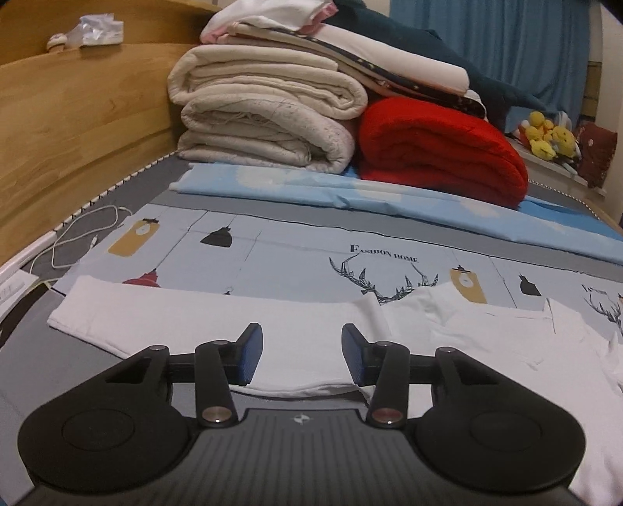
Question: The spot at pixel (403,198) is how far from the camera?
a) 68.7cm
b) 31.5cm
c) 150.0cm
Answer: a) 68.7cm

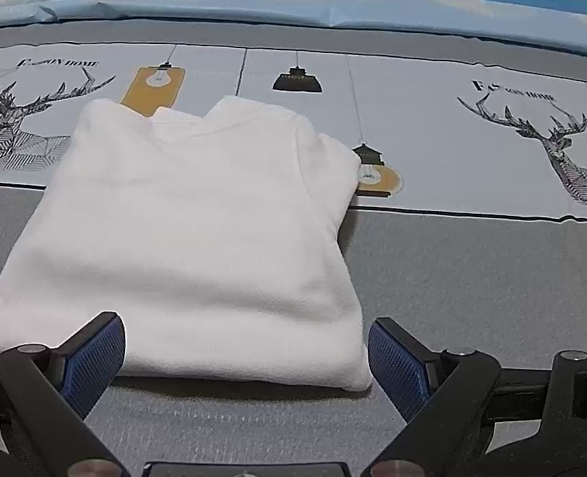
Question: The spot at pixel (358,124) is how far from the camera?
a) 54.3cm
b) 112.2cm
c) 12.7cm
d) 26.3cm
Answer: a) 54.3cm

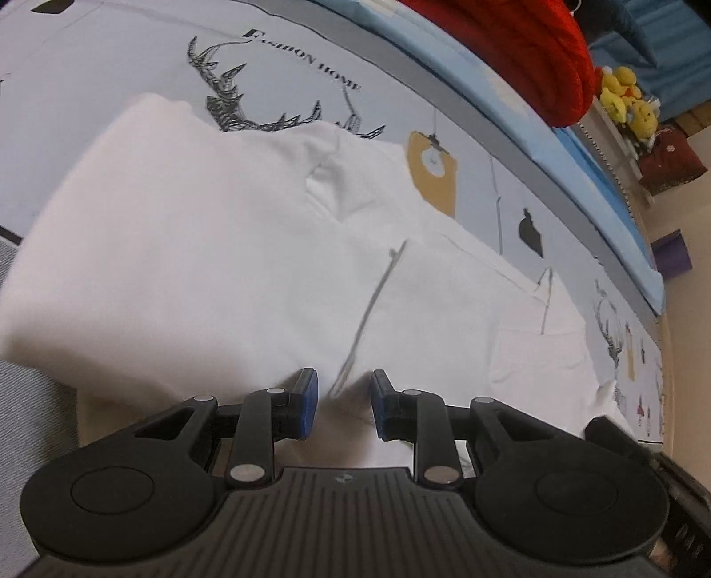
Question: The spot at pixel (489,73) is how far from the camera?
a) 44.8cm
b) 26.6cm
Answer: a) 44.8cm

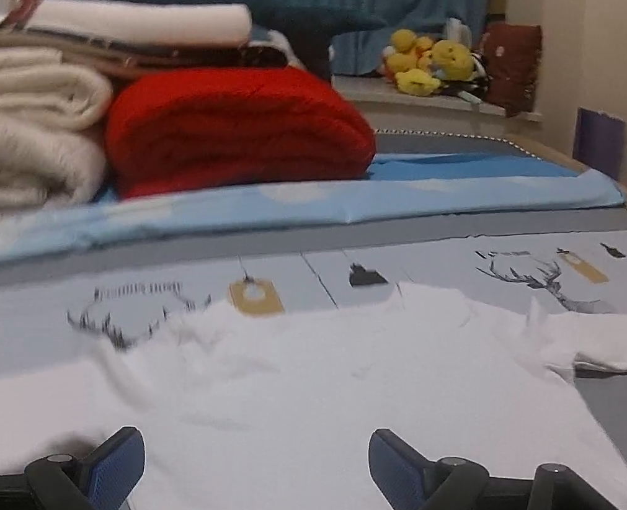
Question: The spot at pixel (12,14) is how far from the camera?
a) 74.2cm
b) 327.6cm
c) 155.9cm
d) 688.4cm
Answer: a) 74.2cm

